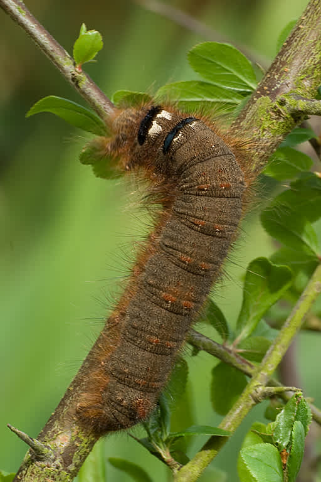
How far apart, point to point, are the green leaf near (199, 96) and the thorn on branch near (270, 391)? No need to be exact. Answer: 7 cm
